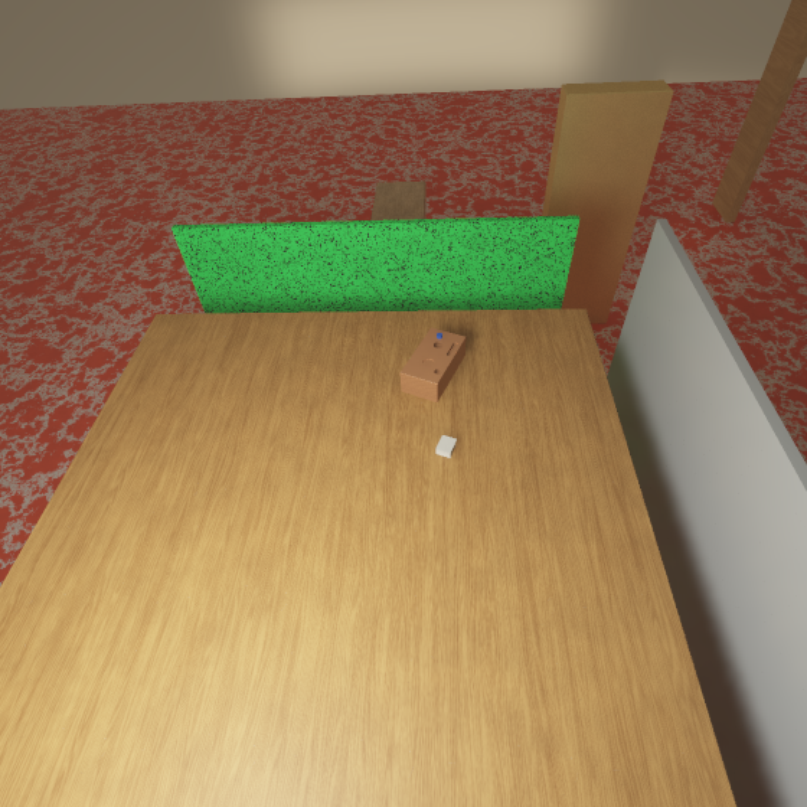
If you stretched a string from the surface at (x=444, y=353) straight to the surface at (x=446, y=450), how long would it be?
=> approx. 0.248 m
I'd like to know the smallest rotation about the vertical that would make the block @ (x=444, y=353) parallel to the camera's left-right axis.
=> approx. 64°
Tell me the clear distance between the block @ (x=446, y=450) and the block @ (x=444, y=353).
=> approx. 0.107 m
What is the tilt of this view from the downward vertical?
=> approx. 43°
